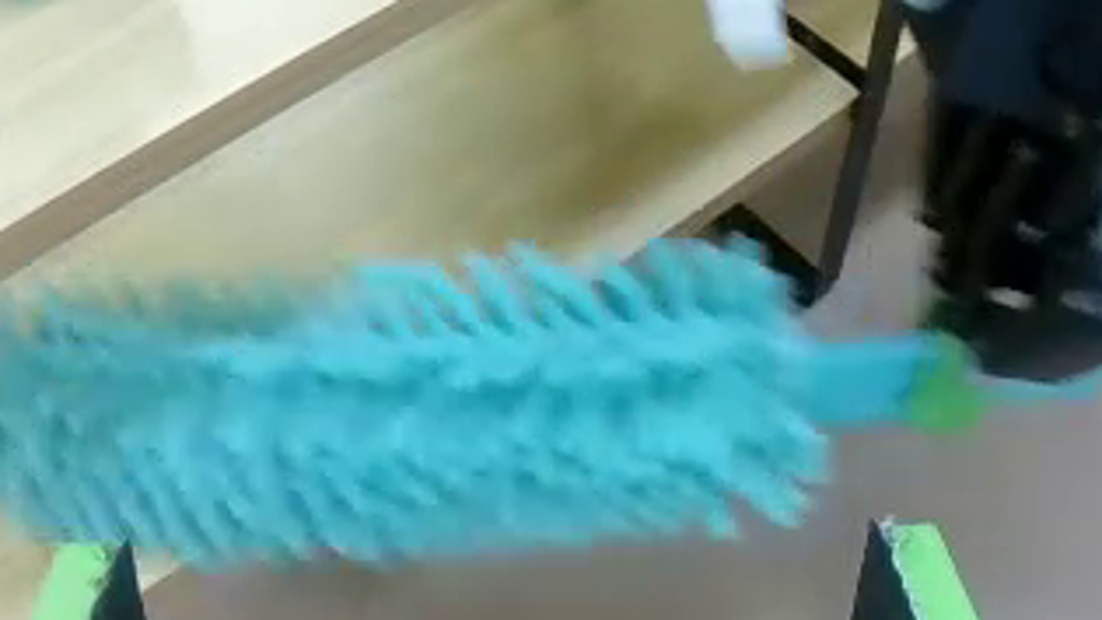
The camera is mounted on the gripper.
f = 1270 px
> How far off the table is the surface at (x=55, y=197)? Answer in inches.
0.0
